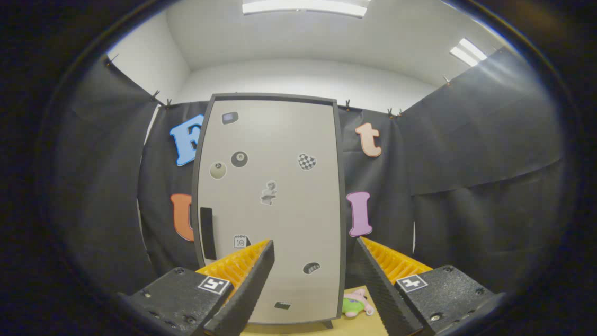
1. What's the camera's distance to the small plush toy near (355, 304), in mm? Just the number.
516
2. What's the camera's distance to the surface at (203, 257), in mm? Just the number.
319
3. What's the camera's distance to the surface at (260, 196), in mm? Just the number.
393
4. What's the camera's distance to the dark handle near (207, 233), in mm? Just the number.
322
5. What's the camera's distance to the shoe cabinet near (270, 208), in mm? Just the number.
389
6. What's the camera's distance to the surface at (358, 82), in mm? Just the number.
1851
